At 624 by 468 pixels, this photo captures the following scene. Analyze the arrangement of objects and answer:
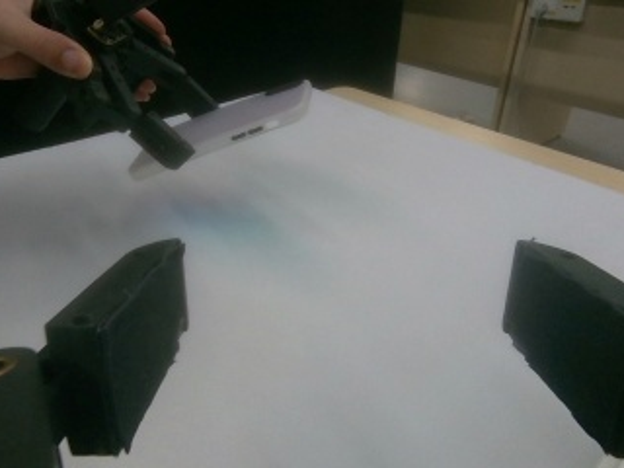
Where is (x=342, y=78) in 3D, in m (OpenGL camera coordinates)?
(0.105, 0.539, -1.474)

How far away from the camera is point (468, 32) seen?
5.461 feet

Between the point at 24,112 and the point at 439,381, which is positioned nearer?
the point at 439,381

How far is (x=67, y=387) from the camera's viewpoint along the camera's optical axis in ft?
0.207

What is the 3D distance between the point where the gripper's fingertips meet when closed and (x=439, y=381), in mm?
148

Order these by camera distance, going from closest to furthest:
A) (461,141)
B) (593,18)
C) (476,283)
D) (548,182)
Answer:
(476,283), (548,182), (461,141), (593,18)

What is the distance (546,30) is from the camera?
1.457m

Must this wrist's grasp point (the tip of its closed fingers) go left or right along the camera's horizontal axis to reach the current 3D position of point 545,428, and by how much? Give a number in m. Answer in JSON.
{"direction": "right", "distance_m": 0.104}

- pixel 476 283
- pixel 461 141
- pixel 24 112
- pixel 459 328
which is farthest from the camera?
pixel 461 141

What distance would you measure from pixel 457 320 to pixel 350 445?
105 millimetres

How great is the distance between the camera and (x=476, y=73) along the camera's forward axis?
1.713 metres

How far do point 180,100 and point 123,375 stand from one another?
0.334 m

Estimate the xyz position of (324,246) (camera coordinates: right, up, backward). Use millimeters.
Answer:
(10, -10, -328)

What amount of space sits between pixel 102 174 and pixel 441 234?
34.5 cm

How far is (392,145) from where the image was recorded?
47.9 centimetres

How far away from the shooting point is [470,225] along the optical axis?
1.136 ft

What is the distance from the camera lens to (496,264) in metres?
0.304

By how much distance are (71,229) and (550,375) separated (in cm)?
37.7

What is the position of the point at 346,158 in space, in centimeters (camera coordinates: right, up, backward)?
(3.6, 8.0, -45.2)

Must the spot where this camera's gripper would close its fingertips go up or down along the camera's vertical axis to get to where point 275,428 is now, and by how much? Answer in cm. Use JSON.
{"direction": "down", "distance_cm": 8.9}

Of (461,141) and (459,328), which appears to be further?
(461,141)

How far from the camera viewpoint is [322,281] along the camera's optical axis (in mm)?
296

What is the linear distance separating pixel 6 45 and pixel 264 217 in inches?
8.21

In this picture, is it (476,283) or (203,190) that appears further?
(203,190)

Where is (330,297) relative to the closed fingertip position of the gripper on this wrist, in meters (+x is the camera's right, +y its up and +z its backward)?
(0.004, -0.035, -0.170)

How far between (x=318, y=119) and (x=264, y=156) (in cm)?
12.2

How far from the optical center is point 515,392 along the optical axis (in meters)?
0.220
